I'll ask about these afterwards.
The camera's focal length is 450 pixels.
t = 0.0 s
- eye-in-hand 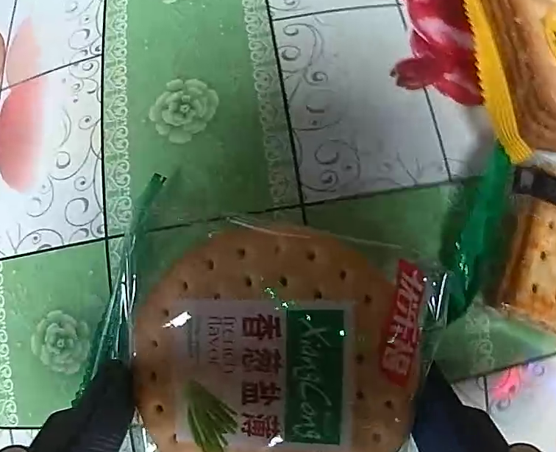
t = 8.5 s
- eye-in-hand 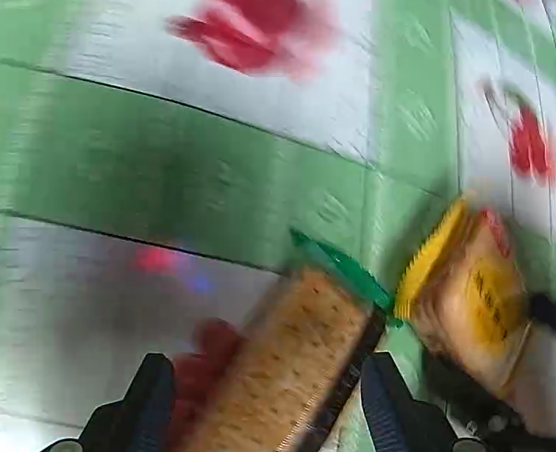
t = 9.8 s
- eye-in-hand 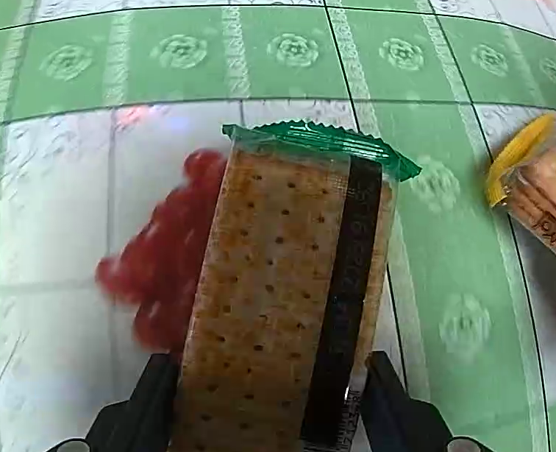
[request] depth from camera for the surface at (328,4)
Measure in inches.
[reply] around 7.4 inches
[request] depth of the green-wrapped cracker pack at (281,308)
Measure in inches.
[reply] around 4.1 inches
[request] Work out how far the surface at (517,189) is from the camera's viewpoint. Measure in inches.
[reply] around 5.7 inches
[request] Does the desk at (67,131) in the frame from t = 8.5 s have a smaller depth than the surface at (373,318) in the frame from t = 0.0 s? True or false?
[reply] false
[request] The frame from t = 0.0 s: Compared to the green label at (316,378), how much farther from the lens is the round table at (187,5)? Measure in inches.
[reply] around 1.9 inches
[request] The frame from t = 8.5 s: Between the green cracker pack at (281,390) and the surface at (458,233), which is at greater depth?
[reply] the surface at (458,233)
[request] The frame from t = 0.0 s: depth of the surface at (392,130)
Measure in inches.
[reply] around 5.1 inches
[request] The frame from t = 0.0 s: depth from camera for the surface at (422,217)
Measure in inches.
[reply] around 4.9 inches
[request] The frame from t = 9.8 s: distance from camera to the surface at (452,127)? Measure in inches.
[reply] around 6.8 inches
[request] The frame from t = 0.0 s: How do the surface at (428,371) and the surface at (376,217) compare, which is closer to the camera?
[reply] the surface at (428,371)
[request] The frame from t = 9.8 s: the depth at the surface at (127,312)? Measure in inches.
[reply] around 5.1 inches
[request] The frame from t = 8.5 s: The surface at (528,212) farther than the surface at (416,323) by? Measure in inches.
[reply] around 2.3 inches
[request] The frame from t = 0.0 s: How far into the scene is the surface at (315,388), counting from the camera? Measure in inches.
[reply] around 3.8 inches
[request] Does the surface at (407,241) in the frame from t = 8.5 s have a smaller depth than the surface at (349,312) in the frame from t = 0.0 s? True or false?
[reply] false
